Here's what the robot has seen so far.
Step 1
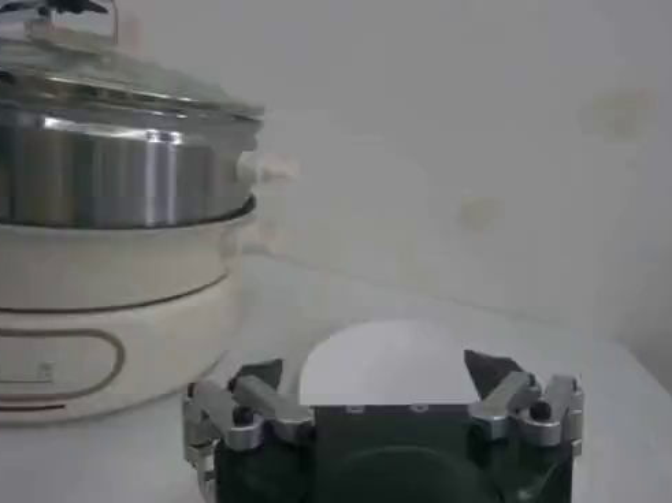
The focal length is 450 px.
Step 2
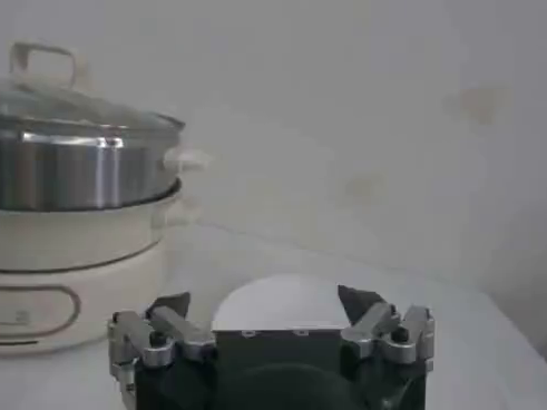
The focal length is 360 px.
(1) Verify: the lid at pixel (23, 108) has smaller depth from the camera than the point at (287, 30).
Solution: Yes.
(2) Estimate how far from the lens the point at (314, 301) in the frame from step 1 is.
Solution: 60.1 cm, roughly.
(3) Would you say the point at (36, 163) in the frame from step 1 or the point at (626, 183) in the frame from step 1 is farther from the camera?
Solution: The point at (626, 183) in the frame from step 1 is deeper.
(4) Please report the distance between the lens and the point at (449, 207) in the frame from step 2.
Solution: 66.7 cm from the camera.
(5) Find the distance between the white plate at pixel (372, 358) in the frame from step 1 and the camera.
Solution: Its depth is about 46.2 cm.
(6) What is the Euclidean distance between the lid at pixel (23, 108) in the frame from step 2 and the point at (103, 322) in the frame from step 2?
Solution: Estimated: 20.8 cm.
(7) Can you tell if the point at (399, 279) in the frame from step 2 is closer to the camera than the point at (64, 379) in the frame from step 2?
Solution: No.
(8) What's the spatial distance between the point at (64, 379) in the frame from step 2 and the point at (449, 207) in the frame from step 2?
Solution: Best guess: 63.4 cm.
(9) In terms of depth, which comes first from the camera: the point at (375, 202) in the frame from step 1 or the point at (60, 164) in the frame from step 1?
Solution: The point at (60, 164) in the frame from step 1 sits closer.
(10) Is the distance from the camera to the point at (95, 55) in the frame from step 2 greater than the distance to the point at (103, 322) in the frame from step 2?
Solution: Yes.
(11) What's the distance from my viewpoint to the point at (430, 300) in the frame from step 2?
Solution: The camera is 61.1 cm from the point at (430, 300) in the frame from step 2.
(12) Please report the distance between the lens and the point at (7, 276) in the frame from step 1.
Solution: Depth: 26.7 cm.
